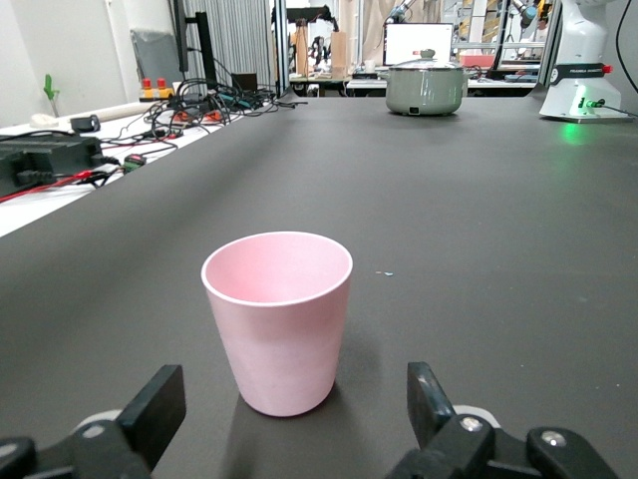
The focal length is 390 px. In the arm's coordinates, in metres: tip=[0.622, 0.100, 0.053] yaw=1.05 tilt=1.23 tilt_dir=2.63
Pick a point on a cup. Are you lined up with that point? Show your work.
Cup: pixel (279, 319)
Spot straight below the gripper: (304, 463)
Offset right in the image: about -0.007 m
Offset up in the image: about 0.014 m
Image right, in the arm's axes = (cos(yaw), sin(yaw)) = (cos(1.05), sin(1.05)) = (0.498, 0.867)
Image up, in the arm's axes = (-sin(yaw), cos(yaw)) = (-0.867, 0.498)
Move = offset right * image right + offset up * image up = -0.007 * (0.498, 0.867) + 0.014 * (-0.867, 0.498) = (-0.016, 0.001) m
Target = tip + move = (0.622, 0.100) + (-0.016, 0.001) = (0.606, 0.101) m
Distance to move = sqrt((-0.016)^2 + 0.001^2) = 0.016 m
Lined up (within 0.02 m)? 0.016 < 0.02, so yes
